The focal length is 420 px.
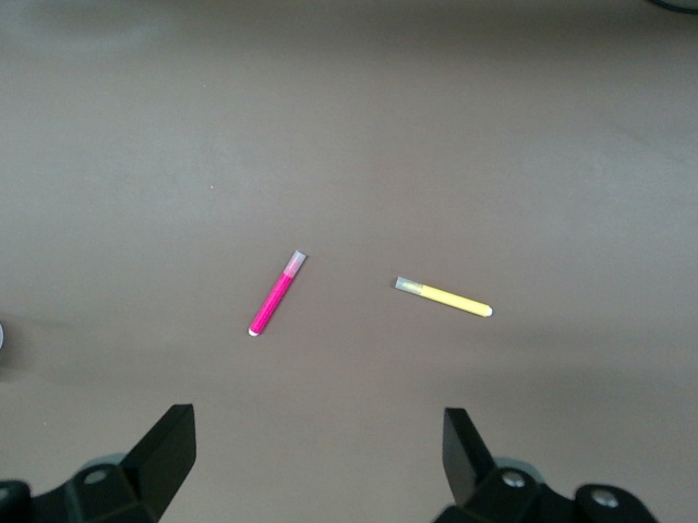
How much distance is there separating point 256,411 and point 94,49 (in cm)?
55.2

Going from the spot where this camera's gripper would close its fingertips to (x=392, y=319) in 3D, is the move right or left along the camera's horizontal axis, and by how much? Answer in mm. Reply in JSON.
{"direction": "right", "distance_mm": 66}

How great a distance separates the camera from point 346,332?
58.2cm

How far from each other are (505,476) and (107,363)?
0.64 m

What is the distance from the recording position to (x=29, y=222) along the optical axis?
1.958ft

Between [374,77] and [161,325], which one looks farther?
[161,325]

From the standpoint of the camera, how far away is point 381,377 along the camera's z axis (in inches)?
22.99

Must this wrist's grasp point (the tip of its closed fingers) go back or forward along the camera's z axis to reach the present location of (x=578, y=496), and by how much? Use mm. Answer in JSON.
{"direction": "back", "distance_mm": 66}

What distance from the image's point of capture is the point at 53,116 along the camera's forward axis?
0.58m

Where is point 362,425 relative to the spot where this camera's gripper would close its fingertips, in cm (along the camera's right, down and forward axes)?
(2.6, 16.8, 42.6)

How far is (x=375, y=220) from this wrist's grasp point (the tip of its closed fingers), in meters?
0.42

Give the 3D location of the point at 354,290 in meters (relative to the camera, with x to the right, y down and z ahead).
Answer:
(0.005, 0.037, 0.578)

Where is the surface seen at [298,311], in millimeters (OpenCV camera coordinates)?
(-74, 66, 584)

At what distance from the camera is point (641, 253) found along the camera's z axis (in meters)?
0.55

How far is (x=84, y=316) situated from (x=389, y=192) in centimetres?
46.9

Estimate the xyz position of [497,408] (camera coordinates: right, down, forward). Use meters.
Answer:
(0.201, 0.199, 0.578)

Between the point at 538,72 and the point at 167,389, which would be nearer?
the point at 538,72

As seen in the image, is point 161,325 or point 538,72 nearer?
point 538,72

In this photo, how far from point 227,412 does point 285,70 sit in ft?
1.58

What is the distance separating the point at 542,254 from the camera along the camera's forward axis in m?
0.56

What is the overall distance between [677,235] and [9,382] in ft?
3.14

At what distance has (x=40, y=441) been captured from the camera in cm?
61.8

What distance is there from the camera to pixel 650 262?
55.4 centimetres

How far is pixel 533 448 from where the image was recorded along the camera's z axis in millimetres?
579

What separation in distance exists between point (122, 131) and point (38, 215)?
0.17 meters
